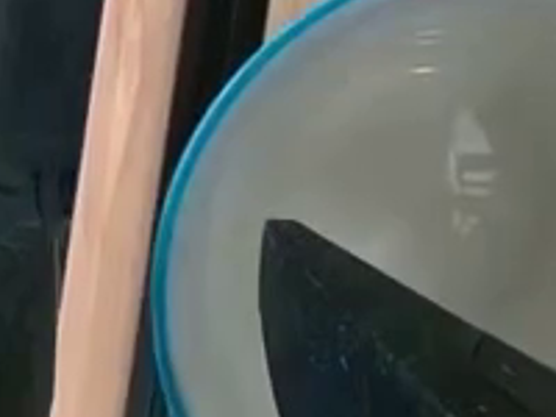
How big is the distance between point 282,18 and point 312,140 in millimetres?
91

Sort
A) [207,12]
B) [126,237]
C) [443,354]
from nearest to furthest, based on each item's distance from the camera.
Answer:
[443,354]
[207,12]
[126,237]

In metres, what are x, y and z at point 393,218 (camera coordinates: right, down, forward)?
(0.016, 0.001, 0.134)

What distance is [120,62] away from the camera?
250 millimetres

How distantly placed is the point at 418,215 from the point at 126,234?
131 millimetres

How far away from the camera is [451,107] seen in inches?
5.06

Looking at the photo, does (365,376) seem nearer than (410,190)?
Yes

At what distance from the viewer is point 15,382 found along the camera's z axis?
7.0 centimetres

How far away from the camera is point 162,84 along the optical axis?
9.48 inches

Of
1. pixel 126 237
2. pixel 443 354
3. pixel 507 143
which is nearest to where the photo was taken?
pixel 443 354

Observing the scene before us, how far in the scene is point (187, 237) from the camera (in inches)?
4.19

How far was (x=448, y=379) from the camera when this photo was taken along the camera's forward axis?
74 millimetres

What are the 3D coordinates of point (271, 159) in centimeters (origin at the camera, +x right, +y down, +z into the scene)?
(-0.1, -0.6, 11.7)

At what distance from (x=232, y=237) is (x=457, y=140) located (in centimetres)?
3.7

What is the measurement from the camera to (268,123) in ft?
0.367

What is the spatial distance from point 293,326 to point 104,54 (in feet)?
0.573

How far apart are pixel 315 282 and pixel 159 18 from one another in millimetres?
164

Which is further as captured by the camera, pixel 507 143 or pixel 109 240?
pixel 109 240

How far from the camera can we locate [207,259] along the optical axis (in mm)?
111

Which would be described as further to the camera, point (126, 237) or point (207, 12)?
point (126, 237)

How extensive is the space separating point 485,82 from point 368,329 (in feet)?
0.181

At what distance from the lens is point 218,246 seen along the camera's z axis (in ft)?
0.369

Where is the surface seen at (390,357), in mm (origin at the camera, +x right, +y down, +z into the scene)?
(9, 12, 77)
